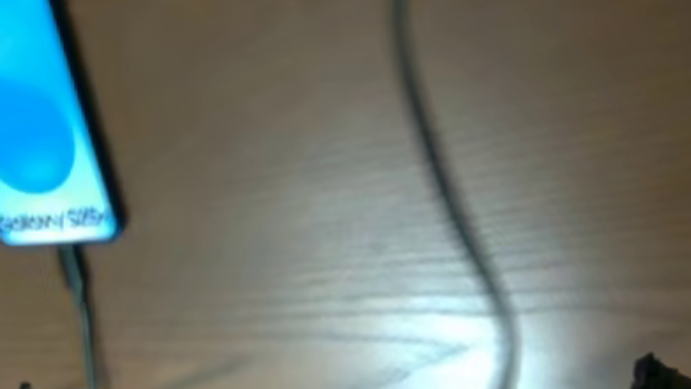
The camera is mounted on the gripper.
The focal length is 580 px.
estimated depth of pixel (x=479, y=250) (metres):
0.24
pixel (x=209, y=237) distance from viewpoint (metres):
0.27
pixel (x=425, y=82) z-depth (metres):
0.23
